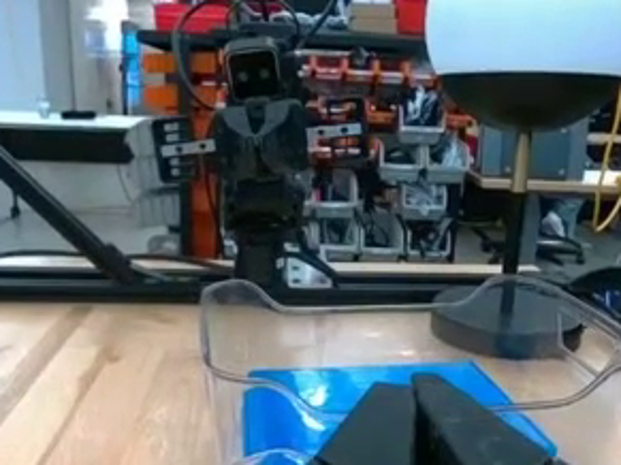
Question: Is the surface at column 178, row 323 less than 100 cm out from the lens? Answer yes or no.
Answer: yes

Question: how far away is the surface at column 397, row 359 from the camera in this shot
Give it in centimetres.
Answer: about 63.5 cm

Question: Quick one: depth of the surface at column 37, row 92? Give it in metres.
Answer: about 4.774 m

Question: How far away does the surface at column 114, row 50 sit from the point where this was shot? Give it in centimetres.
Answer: about 480.4 cm

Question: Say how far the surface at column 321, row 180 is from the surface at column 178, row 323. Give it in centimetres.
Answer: about 164.2 cm

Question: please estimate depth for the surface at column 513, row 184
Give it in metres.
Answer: about 0.676 m

